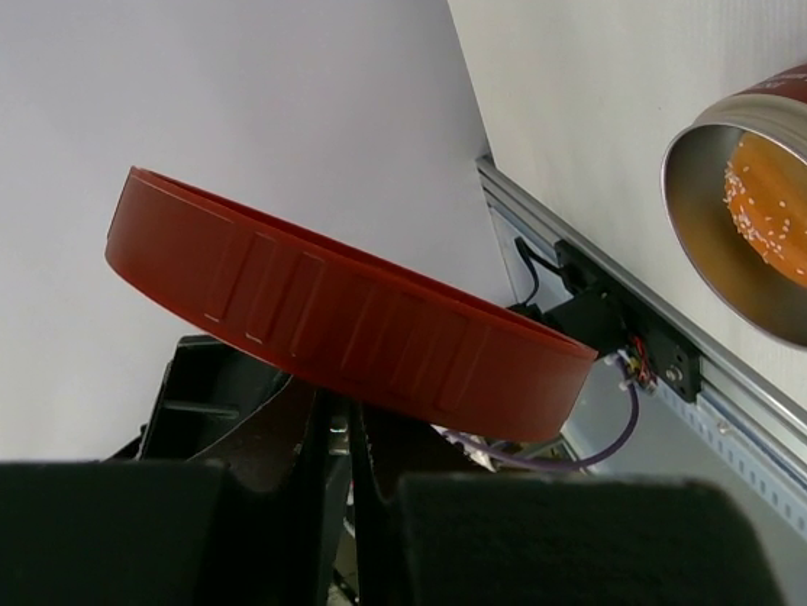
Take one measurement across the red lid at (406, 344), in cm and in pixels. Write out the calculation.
Actual span ≈ 9.6 cm
Endpoints: (111, 228), (569, 408)
Span in the image = √((569 - 111)² + (408 - 228)²) = 492 px
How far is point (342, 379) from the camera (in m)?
0.087
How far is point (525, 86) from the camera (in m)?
0.516
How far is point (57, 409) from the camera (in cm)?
80.6
